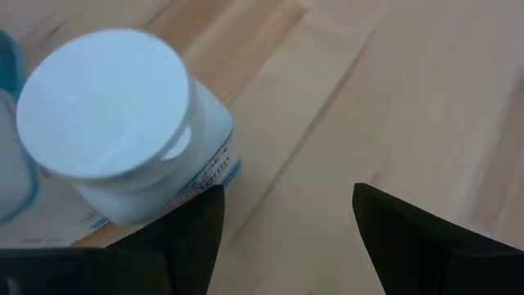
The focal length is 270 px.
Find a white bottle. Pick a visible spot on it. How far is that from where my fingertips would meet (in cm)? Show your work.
Where the fingertips would meet: pixel (289, 196), depth ~ 11.0 cm
White bottle: pixel (124, 124), depth ~ 5.9 cm
Ahead = object depth - fingertip depth = 5.9 - 11.0 = -5.1 cm
Right of the fingertips ~ -4.1 cm
Down from the fingertips ~ -2.5 cm
Total distance = sqrt(ahead**2 + right**2 + down**2) = sqrt((-5.1)**2 + (-4.1)**2 + (-2.5)**2) = 7.0 cm
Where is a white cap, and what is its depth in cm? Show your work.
Position in the image: (104, 102)
Edge pixels: (22, 141), (184, 67)
Size in the image = sqrt((184 - 22)**2 + (141 - 67)**2) = 178 px
Real size ~ 3.9 cm
Distance = focal length * real size / size in the image = 270 * 3.9 / 178 = 5.9 cm
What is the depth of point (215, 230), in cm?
9.1
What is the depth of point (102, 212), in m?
0.076
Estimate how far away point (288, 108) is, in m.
0.157
